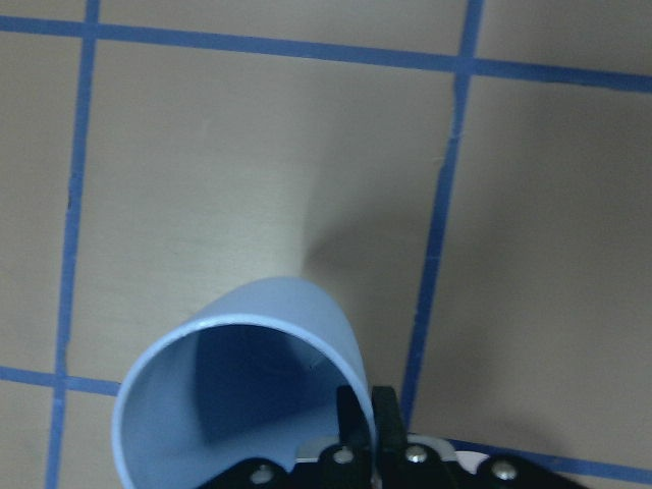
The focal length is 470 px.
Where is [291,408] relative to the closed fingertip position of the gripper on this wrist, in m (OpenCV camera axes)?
(-0.030, 0.021, 0.070)

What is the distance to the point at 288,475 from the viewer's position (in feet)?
0.362

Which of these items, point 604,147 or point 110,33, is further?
point 110,33

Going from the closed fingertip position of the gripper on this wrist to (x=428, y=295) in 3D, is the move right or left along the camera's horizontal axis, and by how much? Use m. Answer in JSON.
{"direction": "right", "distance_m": 0.051}

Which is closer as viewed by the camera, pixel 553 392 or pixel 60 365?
pixel 553 392

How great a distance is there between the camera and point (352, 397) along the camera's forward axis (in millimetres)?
148

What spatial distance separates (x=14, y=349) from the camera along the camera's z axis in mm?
332

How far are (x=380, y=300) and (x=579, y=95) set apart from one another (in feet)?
0.561

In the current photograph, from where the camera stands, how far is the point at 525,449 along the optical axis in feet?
1.000

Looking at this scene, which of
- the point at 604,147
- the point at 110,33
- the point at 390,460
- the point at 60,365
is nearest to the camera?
the point at 390,460

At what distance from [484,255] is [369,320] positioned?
0.083 meters

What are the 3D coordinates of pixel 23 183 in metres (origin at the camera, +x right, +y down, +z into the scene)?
(-0.206, -0.042, 0.319)

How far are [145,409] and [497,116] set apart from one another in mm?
246

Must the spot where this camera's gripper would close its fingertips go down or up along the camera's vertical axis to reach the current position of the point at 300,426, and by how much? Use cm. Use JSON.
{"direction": "down", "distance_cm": 2.3}

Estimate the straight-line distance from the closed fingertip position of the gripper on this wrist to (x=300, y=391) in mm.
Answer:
92

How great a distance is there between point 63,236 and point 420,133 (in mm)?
246

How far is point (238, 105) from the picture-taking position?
300 millimetres

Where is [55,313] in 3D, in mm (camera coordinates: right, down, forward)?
(-189, 46, 327)

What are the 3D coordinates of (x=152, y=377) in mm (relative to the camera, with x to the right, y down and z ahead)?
(-62, 46, 167)

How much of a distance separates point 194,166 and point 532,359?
249 mm

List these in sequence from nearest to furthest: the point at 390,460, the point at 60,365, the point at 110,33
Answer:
the point at 390,460 < the point at 110,33 < the point at 60,365

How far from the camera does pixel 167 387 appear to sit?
18.1 centimetres

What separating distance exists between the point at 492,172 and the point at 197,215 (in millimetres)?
189

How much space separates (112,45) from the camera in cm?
30.4

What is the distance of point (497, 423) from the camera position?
305 mm

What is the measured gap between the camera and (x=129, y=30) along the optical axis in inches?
11.88

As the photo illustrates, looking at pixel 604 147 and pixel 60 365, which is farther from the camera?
pixel 60 365
